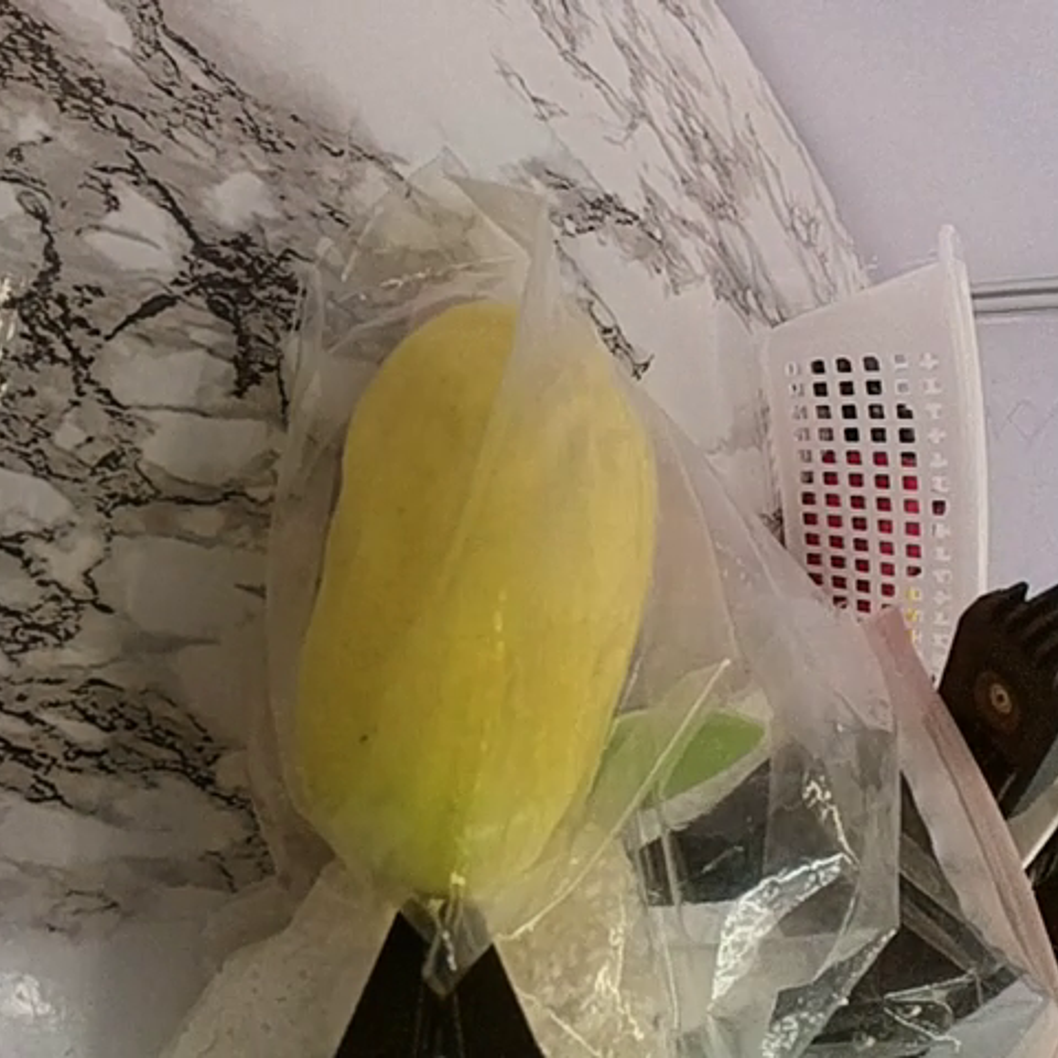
1. I'm curious how long the yellow food seen at (490, 545) is. No need to be exact.
7 centimetres.
2. Quick check: width of the yellow food seen at (490, 545)? No need to be exact.
4 centimetres.
3. Compare the depth of the yellow food seen at (490, 545) and the white basket seen at (871, 373); which is closer to the camera?
The yellow food.
